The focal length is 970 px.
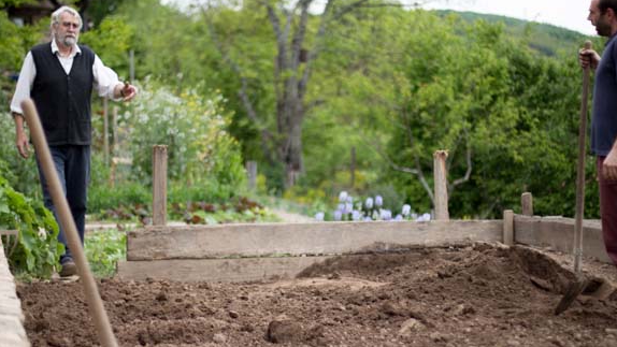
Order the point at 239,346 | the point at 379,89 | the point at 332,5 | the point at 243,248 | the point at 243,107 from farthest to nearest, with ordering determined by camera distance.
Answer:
the point at 243,107 → the point at 332,5 → the point at 379,89 → the point at 243,248 → the point at 239,346

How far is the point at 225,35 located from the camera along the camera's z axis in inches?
1228

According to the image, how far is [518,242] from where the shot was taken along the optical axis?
7.46m

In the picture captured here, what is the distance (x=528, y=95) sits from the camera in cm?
1570

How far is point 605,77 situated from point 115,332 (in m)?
2.85

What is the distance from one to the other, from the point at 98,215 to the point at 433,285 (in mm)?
6925

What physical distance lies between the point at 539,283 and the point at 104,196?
793 cm

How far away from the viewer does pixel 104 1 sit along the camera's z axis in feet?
114

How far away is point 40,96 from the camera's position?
260 inches

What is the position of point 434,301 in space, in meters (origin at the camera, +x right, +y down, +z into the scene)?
(0.76, 0.76, 5.77)

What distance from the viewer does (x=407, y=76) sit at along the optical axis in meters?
17.7

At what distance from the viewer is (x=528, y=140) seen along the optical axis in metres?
14.8

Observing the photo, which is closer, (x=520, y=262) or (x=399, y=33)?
(x=520, y=262)

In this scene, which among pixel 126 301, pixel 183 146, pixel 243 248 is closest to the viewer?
pixel 126 301

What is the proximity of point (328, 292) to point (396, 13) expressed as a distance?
2161 cm

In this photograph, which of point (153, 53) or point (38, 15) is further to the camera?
point (153, 53)

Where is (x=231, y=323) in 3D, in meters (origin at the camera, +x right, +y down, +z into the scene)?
(-0.41, 0.81, 5.21)

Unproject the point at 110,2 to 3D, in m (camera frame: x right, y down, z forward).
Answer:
(-7.19, -6.19, 35.43)

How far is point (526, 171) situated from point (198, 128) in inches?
207

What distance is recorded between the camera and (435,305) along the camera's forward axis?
5.67m

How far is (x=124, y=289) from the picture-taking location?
19.9 ft

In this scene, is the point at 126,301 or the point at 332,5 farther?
the point at 332,5

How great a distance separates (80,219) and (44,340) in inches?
85.9
